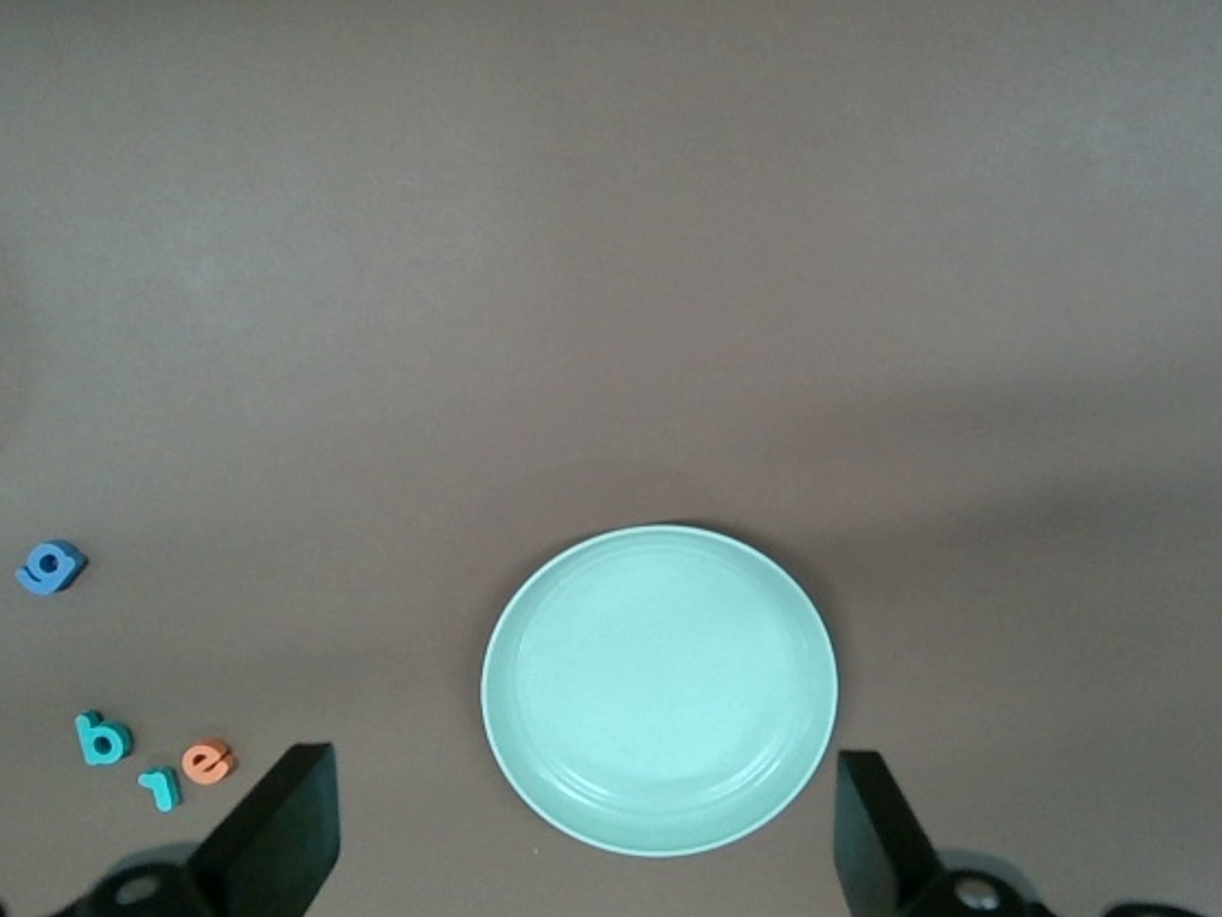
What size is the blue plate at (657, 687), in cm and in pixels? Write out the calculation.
Real size ≈ 19.7 cm
Opposite edges: (483, 689), (836, 689)
Size in the image = 836 - 483 = 353 px
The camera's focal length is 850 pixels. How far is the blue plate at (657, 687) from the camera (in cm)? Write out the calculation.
Distance = focal length · real size / size in the image = 850 · 19.7 / 353 = 47.4 cm
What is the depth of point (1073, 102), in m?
0.44
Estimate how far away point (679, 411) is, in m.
0.47
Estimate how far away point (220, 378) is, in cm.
46.5
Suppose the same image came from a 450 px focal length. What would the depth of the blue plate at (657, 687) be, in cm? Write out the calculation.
Distance = focal length · real size / size in the image = 450 · 19.7 / 353 = 25.1 cm
